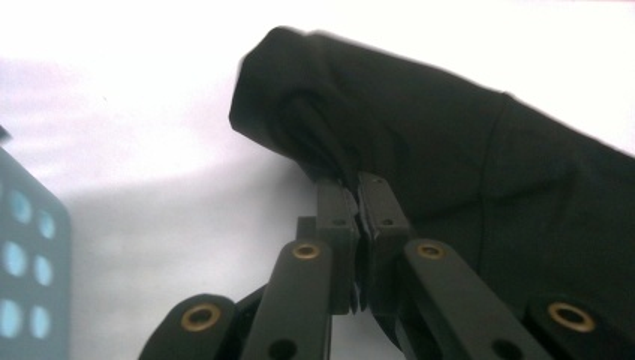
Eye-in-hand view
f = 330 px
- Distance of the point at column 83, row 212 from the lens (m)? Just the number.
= 0.133
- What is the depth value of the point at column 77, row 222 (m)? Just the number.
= 0.130
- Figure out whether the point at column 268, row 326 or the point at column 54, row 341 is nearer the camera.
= point at column 268, row 326
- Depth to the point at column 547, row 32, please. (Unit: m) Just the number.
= 0.281
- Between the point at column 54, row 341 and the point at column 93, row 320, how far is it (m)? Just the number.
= 0.016
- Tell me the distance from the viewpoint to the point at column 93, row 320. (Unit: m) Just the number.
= 0.118
